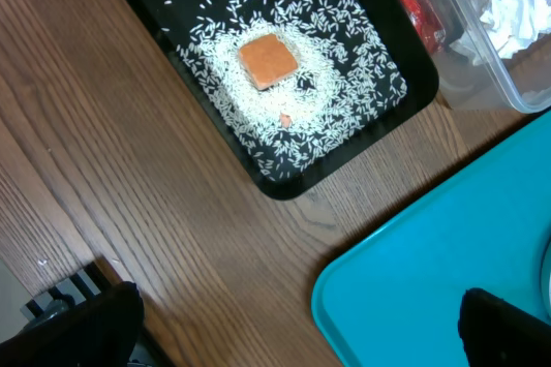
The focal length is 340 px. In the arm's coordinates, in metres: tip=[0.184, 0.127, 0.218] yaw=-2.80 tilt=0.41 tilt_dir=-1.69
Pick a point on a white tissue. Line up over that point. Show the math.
White tissue: pixel (520, 17)
Going straight down, the gripper lands at: (255, 195)
Gap right in the image ≈ 0.231 m
Gap up in the image ≈ 0.162 m
Image right, in the arm's axes = (cos(yaw), sin(yaw)) = (cos(-2.80), sin(-2.80)) = (-0.942, -0.335)
Image up, in the arm's axes = (-sin(yaw), cos(yaw)) = (0.335, -0.942)
Move = gap right × image right + gap up × image up = 0.231 × (-0.942, -0.335) + 0.162 × (0.335, -0.942) = (-0.163, -0.230) m
Target = tip + move = (0.184, 0.127) + (-0.163, -0.230) = (0.021, -0.103) m
Length of the move = √((-0.163)² + (-0.230)²) = 0.282 m
Lined up before the move (within 0.02 m)? 0.282 ≥ 0.02, so no
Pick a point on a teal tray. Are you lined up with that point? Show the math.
Teal tray: pixel (464, 241)
Going straight down, the gripper lands at: (255, 195)
Gap right in the image ≈ 0.222 m
Gap up in the image ≈ -0.053 m
Image right, in the arm's axes = (cos(yaw), sin(yaw)) = (cos(-2.80), sin(-2.80)) = (-0.942, -0.335)
Image up, in the arm's axes = (-sin(yaw), cos(yaw)) = (0.335, -0.942)
Move = gap right × image right + gap up × image up = 0.222 × (-0.942, -0.335) + (-0.053) × (0.335, -0.942) = (-0.227, -0.024) m
Target = tip + move = (0.184, 0.127) + (-0.227, -0.024) = (-0.043, 0.103) m
Length of the move = √((-0.227)² + (-0.024)²) = 0.228 m
Lined up (within 0.02 m)? 0.228 ≥ 0.02, so no
